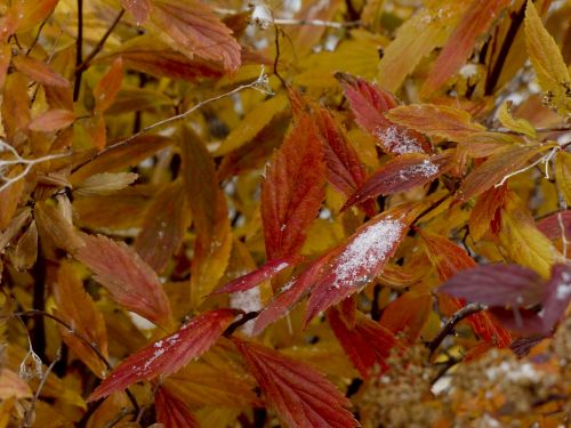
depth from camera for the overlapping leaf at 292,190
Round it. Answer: 39cm.
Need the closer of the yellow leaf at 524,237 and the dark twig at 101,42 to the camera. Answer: Looks like the yellow leaf.
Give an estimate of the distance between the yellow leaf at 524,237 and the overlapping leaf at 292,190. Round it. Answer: 7cm or so.
